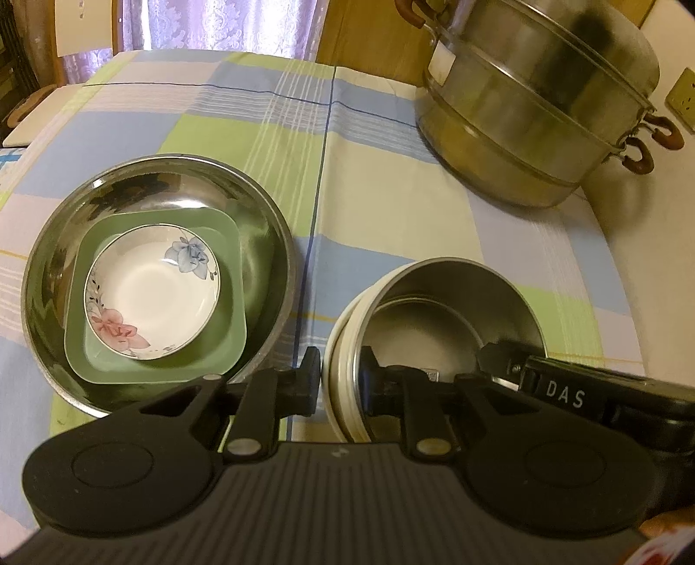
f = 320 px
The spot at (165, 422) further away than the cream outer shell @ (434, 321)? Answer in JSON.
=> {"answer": false}
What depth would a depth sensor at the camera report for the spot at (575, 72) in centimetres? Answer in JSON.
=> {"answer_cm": 19.0}
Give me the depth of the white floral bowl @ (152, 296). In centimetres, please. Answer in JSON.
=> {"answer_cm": 20.9}
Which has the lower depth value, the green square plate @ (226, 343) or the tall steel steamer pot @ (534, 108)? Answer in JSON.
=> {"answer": "green square plate"}
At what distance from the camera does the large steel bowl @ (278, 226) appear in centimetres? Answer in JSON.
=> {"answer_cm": 23.1}
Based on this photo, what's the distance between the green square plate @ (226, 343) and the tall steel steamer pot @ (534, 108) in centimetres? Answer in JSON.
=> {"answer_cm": 33.5}
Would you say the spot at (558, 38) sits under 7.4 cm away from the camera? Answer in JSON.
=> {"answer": false}
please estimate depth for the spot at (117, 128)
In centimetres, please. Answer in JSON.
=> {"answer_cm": 28.8}
